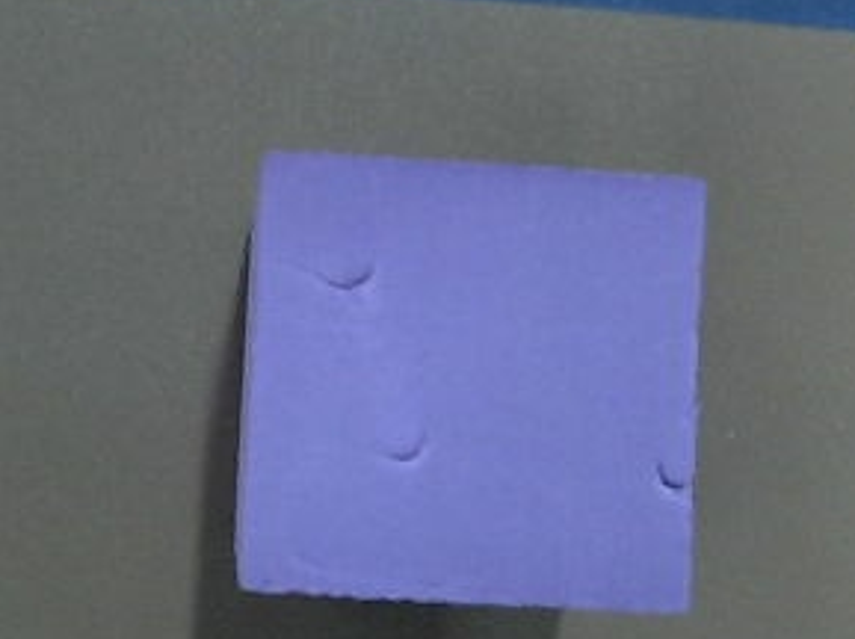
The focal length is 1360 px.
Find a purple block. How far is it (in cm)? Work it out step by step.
Position in the image: (465, 418)
Endpoints: (248, 370), (694, 395)
Size in pixels = √((694 − 248)² + (395 − 370)²) = 447 px
Physical size ≈ 6.1 cm
Distance = focal length × physical size ÷ size in pixels = 1360 × 6.1 ÷ 447 = 18.6 cm
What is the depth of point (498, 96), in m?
0.246
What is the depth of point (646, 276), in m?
0.186
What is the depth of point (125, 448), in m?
0.244
